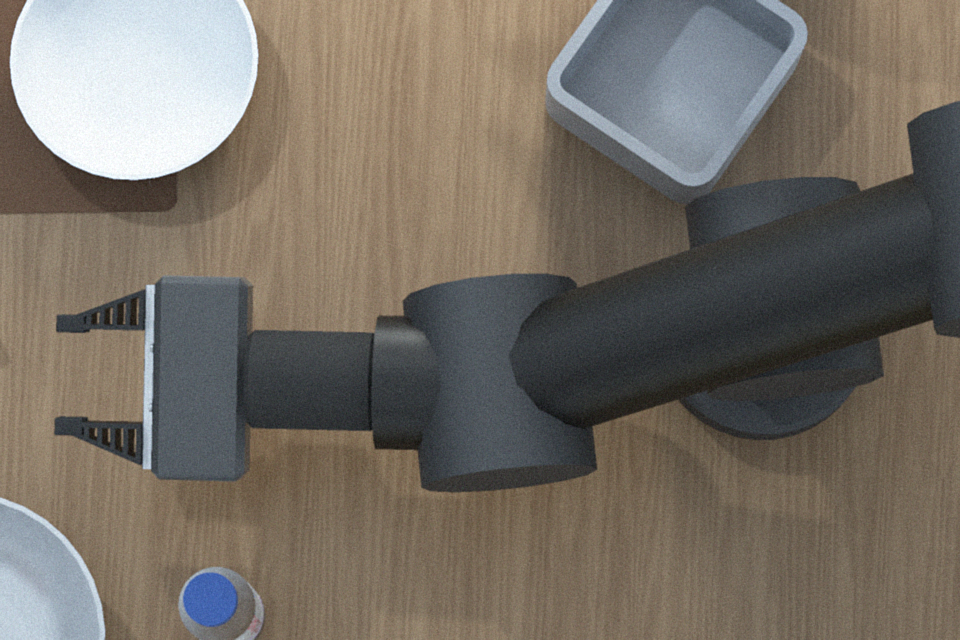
Q: The bin near (674, 84) to the bottle near (221, 606), how far? A rough figure will do.
A: Roughly 0.4 m.
Q: Where along the depth axis is the bowl near (133, 80), counting from the camera? A rough figure will do.
A: Roughly 1.8 m.
Q: So how far away from us is the bottle near (221, 606) in this picture? A rough figure will do.
A: Roughly 1.7 m.
Q: Tell me the distance from the viewpoint to the bin near (674, 84). A rough figure will do.
A: Roughly 1.8 m.
